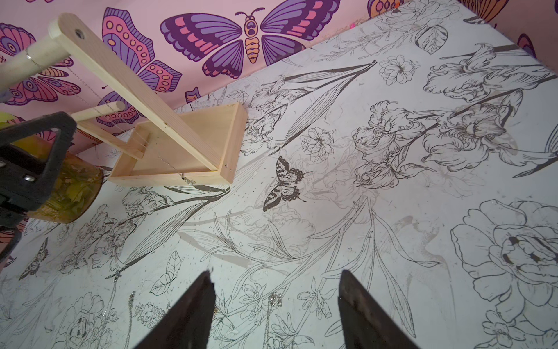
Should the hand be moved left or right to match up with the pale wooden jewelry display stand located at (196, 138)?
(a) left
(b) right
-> (a) left
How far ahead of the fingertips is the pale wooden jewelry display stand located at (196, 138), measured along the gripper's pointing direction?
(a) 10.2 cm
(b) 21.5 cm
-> (b) 21.5 cm
